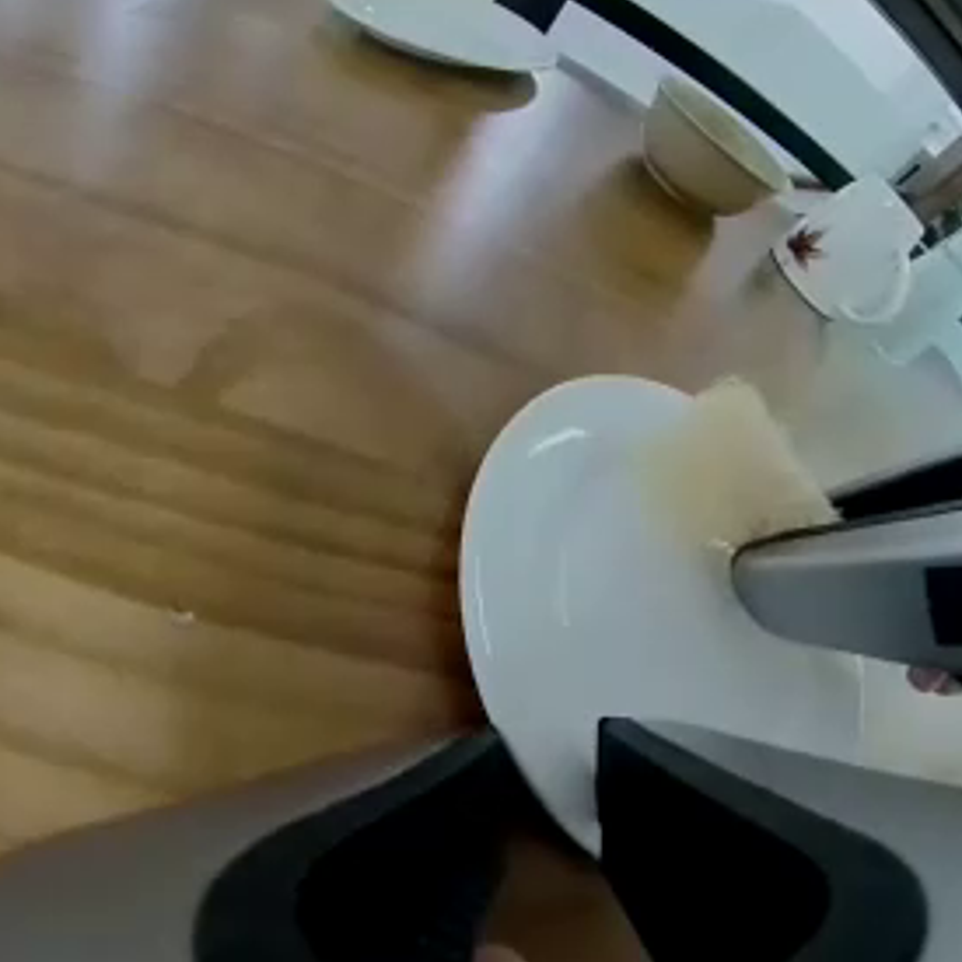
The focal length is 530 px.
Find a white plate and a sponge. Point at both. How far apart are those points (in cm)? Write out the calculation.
White plate: at (585, 606), depth ~ 13.5 cm
Sponge: at (725, 477), depth ~ 15.3 cm
Offset across the image ~ 5.5 cm
Depth offset = 15.3 - 13.5 = 1.8 cm
Straight-line distance = sqrt(offset across the image**2 + depth offset**2) = sqrt(5.5**2 + 1.8**2) = 5.8 cm
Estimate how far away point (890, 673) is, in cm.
20.3
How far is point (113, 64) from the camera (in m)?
0.138
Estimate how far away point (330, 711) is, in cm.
9.8
